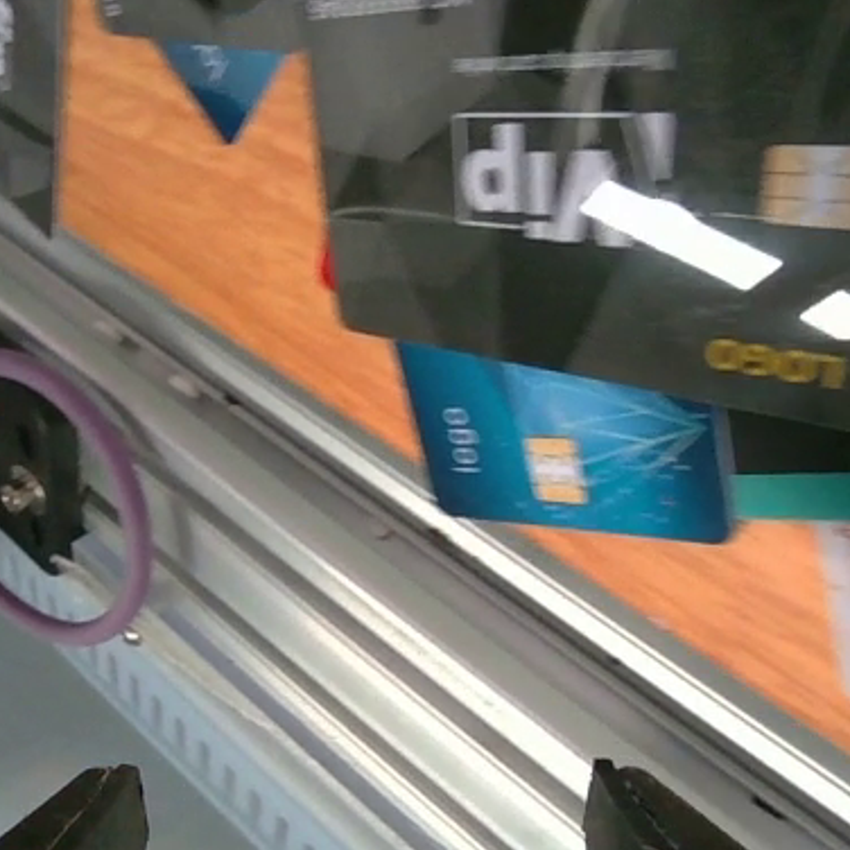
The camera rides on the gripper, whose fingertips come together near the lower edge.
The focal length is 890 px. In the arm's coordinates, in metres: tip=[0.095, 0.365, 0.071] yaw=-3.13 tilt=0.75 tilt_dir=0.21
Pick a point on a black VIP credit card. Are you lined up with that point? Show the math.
Black VIP credit card: at (740, 120)
Going straight down, the gripper lands at: (647, 555)
Gap right in the image ≈ 0.001 m
Gap up in the image ≈ 0.062 m
Image right, in the arm's axes = (cos(yaw), sin(yaw)) = (cos(-3.13), sin(-3.13)) = (-1.000, -0.012)
Image up, in the arm's axes = (-sin(yaw), cos(yaw)) = (0.012, -1.000)
Move = gap right * image right + gap up * image up = 0.001 * (-1.000, -0.012) + 0.062 * (0.012, -1.000) = (0.000, -0.062) m
Goal = tip + move = (0.095, 0.365) + (0.000, -0.062) = (0.095, 0.303) m
Length of the move = sqrt(0.000^2 + (-0.062)^2) = 0.062 m
Lined up (within 0.02 m)? 0.062 >= 0.02, so no
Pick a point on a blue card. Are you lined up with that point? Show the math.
Blue card: at (525, 444)
Going straight down, the gripper lands at: (647, 555)
Gap right in the image ≈ -0.022 m
Gap up in the image ≈ 0.011 m
Image right, in the arm's axes = (cos(yaw), sin(yaw)) = (cos(-3.13), sin(-3.13)) = (-1.000, -0.012)
Image up, in the arm's axes = (-sin(yaw), cos(yaw)) = (0.012, -1.000)
Move = gap right * image right + gap up * image up = -0.022 * (-1.000, -0.012) + 0.011 * (0.012, -1.000) = (0.022, -0.011) m
Goal = tip + move = (0.095, 0.365) + (0.022, -0.011) = (0.117, 0.354) m
Length of the move = sqrt(0.022^2 + (-0.011)^2) = 0.025 m
Lined up (within 0.02 m)? 0.025 >= 0.02, so no
